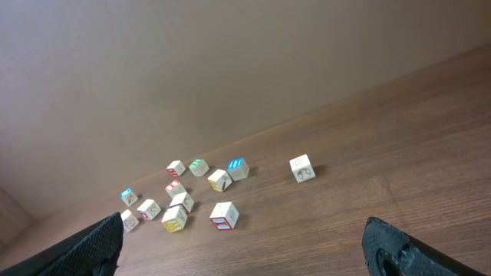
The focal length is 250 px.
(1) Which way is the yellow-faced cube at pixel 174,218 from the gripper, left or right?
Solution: Left.
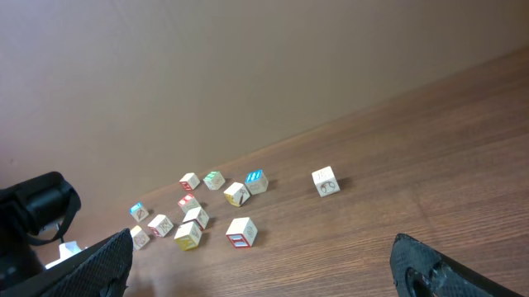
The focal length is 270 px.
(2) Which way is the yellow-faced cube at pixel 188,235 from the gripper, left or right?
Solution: Left.
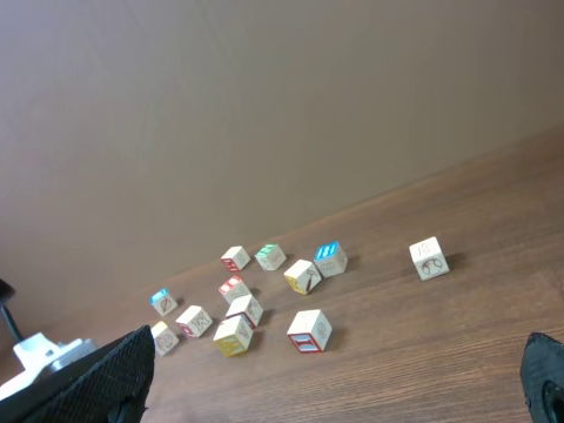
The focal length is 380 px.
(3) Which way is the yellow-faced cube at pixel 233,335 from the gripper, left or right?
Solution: Left.
